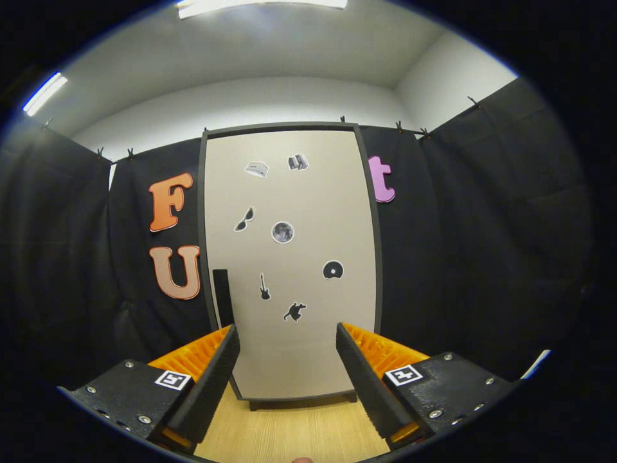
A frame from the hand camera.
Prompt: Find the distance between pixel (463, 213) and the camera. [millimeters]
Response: 851 millimeters.

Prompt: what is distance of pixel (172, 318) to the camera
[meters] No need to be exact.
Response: 0.82 meters.

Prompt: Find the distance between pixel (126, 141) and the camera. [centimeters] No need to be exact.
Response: 92 centimeters.

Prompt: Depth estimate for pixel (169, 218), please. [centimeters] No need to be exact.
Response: 88 centimeters.

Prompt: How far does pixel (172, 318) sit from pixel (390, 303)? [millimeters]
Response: 1122 millimeters.

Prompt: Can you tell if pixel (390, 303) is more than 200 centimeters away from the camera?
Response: Nope.

